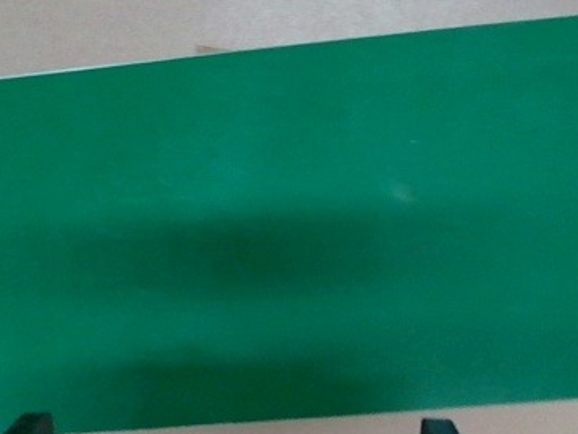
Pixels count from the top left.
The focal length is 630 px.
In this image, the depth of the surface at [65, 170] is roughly 0.241 m.
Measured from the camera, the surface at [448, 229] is 0.238 m away.
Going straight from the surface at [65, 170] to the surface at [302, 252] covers 0.097 m.
